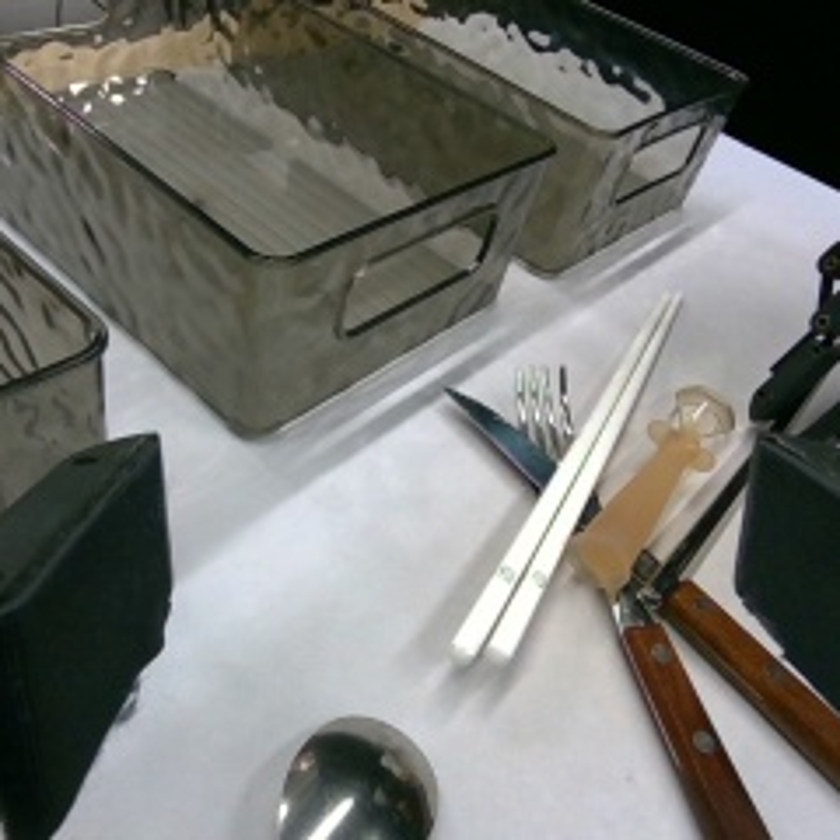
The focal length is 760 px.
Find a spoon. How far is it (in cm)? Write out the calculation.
Position in the image: (362, 778)
Edges: (288, 778), (435, 778)
Size in the image = 435 - 288 = 147 px
True size ≈ 3.8 cm
Distance from the camera = focal length × true size / size in the image = 760 × 3.8 / 147 = 19.6 cm
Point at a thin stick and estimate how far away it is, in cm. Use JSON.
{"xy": [561, 498], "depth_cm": 25.4}
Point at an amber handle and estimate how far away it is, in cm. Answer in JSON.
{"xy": [810, 726], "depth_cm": 21.6}
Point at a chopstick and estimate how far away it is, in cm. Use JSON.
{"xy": [495, 624], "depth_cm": 21.4}
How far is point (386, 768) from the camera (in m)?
0.189
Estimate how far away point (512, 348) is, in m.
0.330
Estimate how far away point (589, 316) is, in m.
0.357
